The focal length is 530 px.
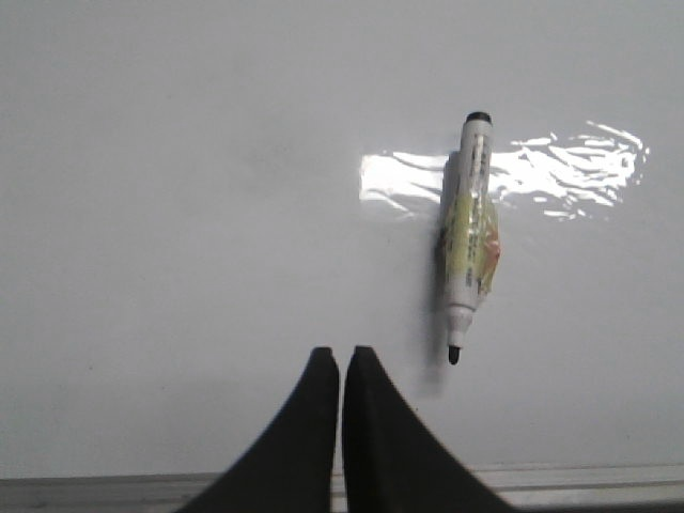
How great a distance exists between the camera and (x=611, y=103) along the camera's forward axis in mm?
315

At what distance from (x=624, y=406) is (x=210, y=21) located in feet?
1.01

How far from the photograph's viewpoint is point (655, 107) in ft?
1.04

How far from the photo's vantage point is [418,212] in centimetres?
28.4

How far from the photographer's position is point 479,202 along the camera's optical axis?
0.844 ft

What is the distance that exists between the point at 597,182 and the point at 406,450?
265mm

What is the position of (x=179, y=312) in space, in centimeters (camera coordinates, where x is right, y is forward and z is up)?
(-7.9, 25.6, -3.8)

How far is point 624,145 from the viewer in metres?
0.31

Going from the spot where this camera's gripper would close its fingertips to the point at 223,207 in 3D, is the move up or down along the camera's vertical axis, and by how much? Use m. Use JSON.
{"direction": "up", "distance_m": 0.047}

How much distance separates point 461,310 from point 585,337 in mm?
75

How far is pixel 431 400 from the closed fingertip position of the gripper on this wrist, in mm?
147

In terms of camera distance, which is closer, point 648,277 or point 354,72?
point 648,277

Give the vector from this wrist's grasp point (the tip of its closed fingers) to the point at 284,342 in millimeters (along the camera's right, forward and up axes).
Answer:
(-28, 139, -19)

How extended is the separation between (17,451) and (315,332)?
0.454ft

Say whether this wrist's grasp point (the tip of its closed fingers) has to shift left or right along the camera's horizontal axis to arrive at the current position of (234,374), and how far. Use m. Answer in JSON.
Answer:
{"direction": "left", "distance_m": 0.050}

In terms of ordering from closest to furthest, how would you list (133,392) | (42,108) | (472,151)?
1. (133,392)
2. (472,151)
3. (42,108)

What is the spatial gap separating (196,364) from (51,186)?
0.398 feet

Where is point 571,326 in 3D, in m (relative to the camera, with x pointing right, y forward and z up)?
(0.115, 0.267, -0.046)

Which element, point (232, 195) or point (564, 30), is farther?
point (564, 30)

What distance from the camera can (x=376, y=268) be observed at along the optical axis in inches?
10.68

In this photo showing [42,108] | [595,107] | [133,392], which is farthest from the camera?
[595,107]

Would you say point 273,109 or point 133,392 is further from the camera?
point 273,109

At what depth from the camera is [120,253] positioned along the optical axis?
0.27 m

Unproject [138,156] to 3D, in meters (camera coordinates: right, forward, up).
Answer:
(-0.110, 0.285, 0.042)

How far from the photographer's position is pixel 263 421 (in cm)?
24.2

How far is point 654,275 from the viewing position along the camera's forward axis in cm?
27.9
